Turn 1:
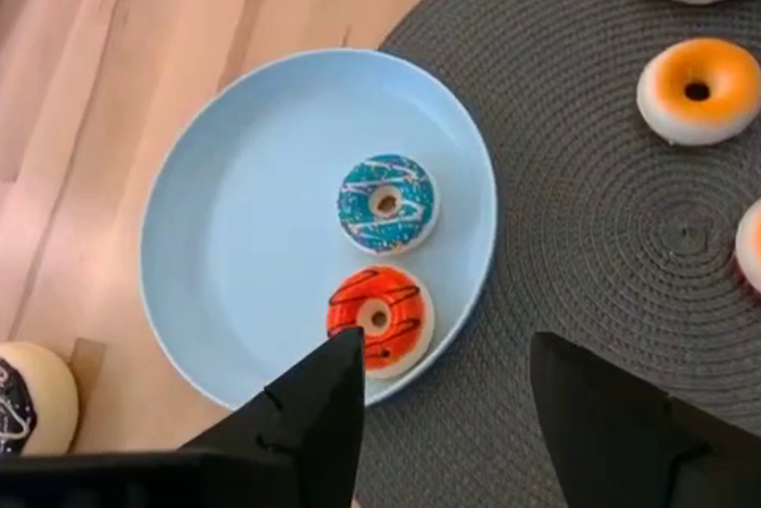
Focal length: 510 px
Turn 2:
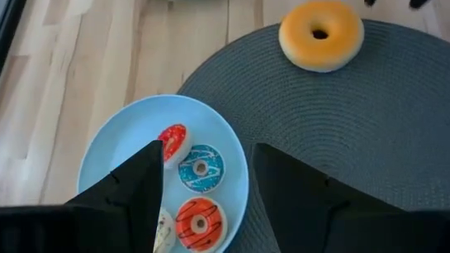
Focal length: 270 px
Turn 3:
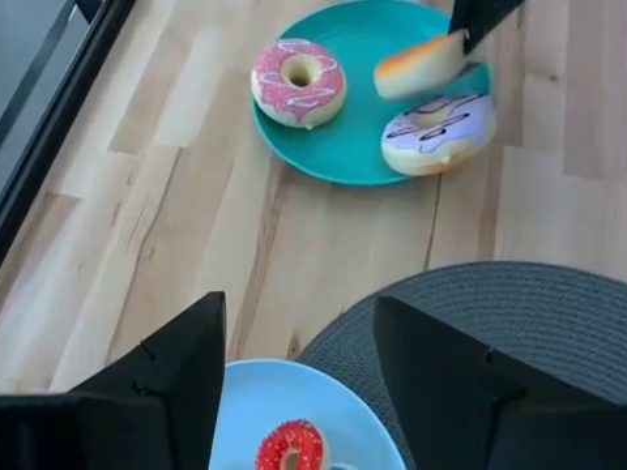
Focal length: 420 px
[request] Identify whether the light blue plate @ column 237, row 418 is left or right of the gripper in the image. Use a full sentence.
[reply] With the gripper as reference, the light blue plate @ column 237, row 418 sits to the left.
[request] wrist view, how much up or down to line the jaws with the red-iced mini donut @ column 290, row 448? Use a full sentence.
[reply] The up/down offset of the red-iced mini donut @ column 290, row 448 from the tool axis, in the tool frame, is 6.1 inches down.
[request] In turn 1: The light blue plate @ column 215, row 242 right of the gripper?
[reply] No.
